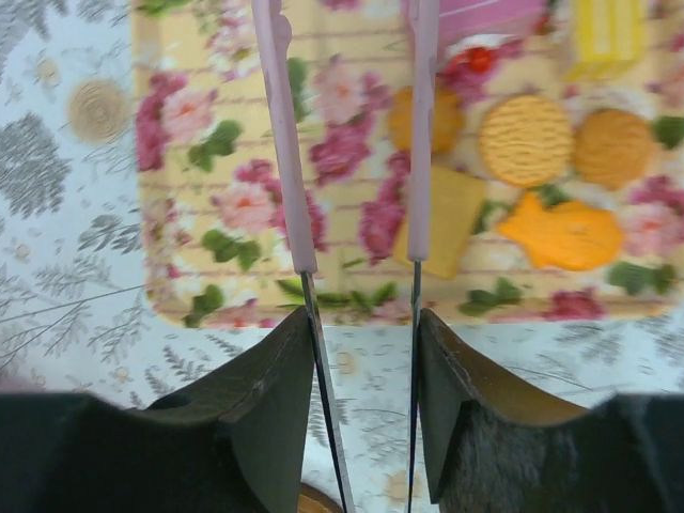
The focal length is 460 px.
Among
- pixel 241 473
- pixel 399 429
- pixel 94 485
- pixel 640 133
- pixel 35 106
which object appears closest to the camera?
pixel 94 485

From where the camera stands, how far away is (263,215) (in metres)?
0.269

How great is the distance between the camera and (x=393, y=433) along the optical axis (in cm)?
26.8

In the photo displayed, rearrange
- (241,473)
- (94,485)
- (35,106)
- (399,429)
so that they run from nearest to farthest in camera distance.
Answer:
(94,485) < (241,473) < (399,429) < (35,106)

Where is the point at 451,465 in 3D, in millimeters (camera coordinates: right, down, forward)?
(19, 37, 80)

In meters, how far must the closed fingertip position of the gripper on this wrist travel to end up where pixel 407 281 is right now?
0.114

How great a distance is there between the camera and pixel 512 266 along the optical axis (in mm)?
250

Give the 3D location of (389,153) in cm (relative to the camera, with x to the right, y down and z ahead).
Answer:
(2.7, -5.7, 25.6)

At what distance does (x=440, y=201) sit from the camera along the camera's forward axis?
0.245 metres

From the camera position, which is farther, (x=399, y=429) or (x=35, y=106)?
(x=35, y=106)

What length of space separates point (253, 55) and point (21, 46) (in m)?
0.148

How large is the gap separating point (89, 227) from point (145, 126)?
74 millimetres

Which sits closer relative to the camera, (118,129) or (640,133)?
(640,133)

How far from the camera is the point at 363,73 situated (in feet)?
0.840

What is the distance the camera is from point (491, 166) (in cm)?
23.7

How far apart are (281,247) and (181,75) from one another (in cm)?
11.6

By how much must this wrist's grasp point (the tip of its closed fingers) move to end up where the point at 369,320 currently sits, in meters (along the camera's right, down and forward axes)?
(0.008, 0.015, 0.102)

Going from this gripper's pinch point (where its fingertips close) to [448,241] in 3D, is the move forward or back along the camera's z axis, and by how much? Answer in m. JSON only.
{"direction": "forward", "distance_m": 0.097}

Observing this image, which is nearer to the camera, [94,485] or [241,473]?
[94,485]

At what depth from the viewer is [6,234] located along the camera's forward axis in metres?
0.300

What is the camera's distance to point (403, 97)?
24.9cm

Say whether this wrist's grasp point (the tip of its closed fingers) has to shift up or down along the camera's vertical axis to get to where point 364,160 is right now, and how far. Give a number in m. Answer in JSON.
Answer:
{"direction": "up", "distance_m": 0.073}

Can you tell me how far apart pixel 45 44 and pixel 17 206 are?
0.331ft

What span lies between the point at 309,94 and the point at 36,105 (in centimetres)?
17.2

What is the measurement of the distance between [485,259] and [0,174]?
0.301 metres

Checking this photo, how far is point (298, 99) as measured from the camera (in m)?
0.263

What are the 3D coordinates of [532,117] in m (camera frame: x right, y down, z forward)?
(0.099, -0.072, 0.233)
